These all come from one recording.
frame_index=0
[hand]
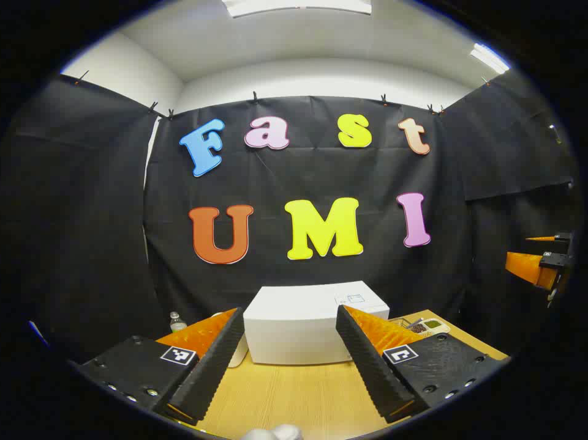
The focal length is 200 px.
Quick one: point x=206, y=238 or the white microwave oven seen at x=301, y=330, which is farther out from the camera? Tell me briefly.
Probably point x=206, y=238.
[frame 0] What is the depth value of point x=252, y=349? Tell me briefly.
Estimated at 0.419 m.
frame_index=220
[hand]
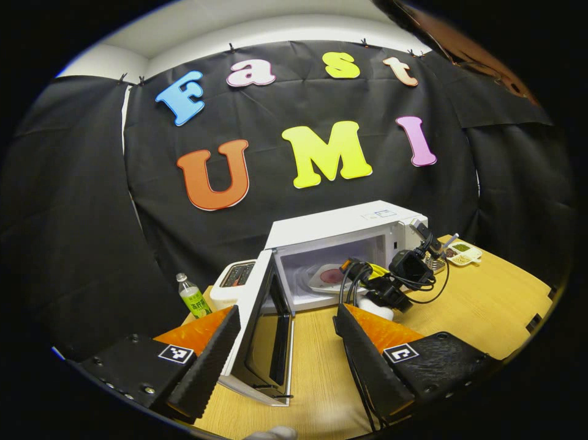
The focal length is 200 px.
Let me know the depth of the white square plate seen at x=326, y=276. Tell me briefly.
I'd estimate 0.558 m.
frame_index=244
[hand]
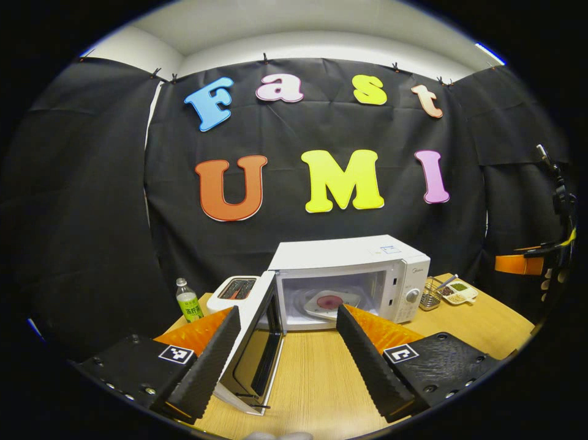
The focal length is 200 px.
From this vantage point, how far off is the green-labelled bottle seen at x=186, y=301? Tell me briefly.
It's roughly 0.422 m from the lens.
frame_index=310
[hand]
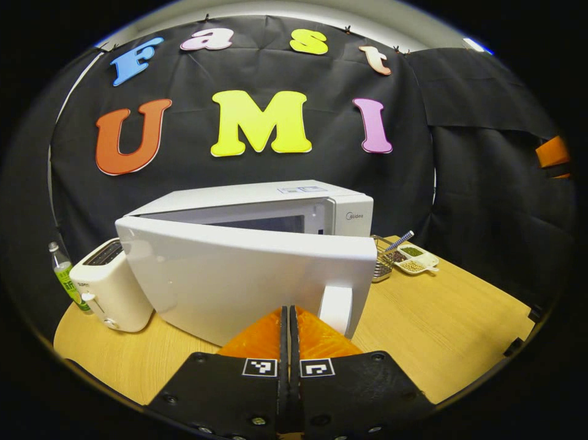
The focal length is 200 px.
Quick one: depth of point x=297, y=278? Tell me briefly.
0.138 m from the camera.
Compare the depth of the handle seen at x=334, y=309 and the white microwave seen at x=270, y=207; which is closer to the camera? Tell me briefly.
I'd say the handle.
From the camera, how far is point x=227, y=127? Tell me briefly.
I'd say 0.541 m.
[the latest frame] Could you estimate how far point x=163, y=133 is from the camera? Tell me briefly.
The depth is 0.462 m.
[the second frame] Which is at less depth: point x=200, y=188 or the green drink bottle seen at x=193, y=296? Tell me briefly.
The green drink bottle seen at x=193, y=296 is nearer.
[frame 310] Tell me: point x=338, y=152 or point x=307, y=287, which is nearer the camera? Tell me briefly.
I'd say point x=307, y=287.
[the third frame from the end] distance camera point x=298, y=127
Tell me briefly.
Maybe 0.716 m.
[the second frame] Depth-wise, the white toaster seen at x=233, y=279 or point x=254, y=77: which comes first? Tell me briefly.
The white toaster seen at x=233, y=279 is nearer the lens.
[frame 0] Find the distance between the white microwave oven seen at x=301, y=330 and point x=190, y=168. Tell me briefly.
~0.893 m
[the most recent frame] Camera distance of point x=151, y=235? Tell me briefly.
Point x=151, y=235 sits about 0.157 m away.
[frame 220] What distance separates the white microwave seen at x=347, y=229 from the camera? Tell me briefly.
About 0.425 m.
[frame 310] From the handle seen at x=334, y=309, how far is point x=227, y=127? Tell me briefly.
They're about 0.635 m apart.
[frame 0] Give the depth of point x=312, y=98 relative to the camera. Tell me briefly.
Looks like 0.887 m.
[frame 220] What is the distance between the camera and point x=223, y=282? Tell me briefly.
0.441 m, roughly.
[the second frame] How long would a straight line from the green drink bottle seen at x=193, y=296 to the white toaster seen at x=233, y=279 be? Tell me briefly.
About 0.126 m apart.
